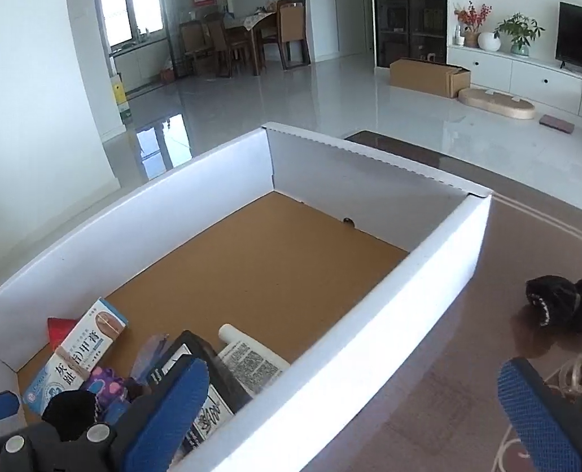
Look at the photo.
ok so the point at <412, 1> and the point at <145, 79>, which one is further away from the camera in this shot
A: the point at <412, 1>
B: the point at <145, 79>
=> B
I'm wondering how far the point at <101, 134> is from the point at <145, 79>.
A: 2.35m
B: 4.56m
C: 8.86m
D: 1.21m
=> A
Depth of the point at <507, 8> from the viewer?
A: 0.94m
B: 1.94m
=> B
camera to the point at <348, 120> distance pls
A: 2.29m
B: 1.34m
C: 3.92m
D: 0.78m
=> A
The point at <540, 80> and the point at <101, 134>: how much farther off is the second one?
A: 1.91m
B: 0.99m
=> B
